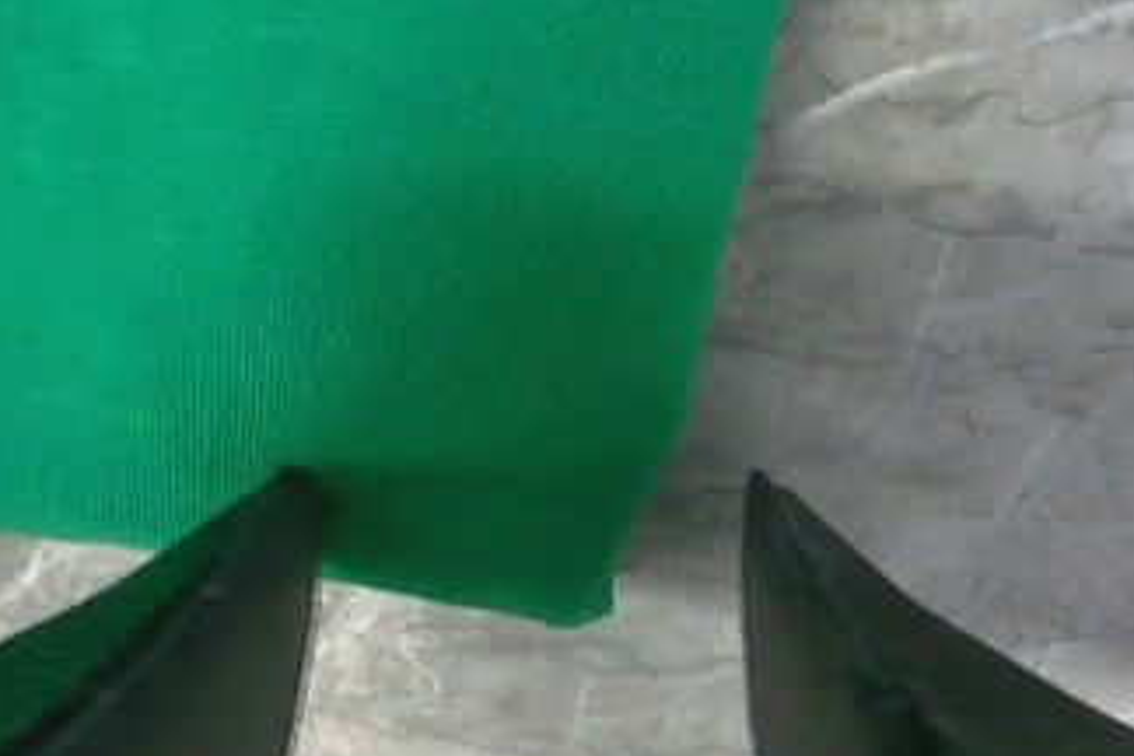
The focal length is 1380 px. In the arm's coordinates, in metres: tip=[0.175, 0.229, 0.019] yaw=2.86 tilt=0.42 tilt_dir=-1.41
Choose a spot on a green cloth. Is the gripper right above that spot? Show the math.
Green cloth: at (99, 19)
Spot straight below the gripper: (536, 486)
Offset right in the picture ≈ -0.043 m
Offset up in the picture ≈ 0.051 m
Picture right, in the arm's axes = (cos(yaw), sin(yaw)) = (cos(2.86), sin(2.86)) = (-0.961, 0.278)
Picture up, in the arm's axes = (-sin(yaw), cos(yaw)) = (-0.278, -0.961)
Move = offset right × picture right + offset up × picture up = -0.043 × (-0.961, 0.278) + 0.051 × (-0.278, -0.961) = (0.027, -0.061) m
Target = tip + move = (0.175, 0.229) + (0.027, -0.061) = (0.202, 0.168) m
Length of the move = √(0.027² + (-0.061)²) = 0.067 m
Lined up (within 0.02 m)? 0.067 ≥ 0.02, so no
